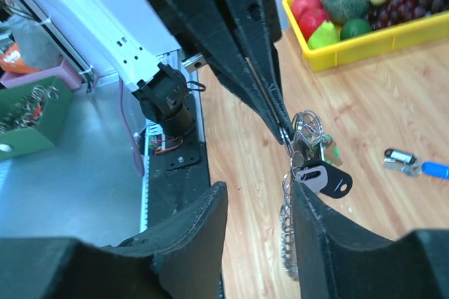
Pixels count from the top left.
Switching sharp focus from the black-and-white key near (328, 180) to the blue-headed key near (438, 171), should the focus distance move nearer or farther? -> farther
Going by the picture, should the black-and-white key near (328, 180) be shifted left or right to make it less off-centre? -> left
Does the blue-headed key near (438, 171) miss out on being the more distant of it and the black-and-white key near (328, 180) from the lens? -> no
If the arm on the image's right takes whichever of the two is further right, which does it take, the blue-headed key near (438, 171) or the black-and-white key near (328, 180)? -> the blue-headed key
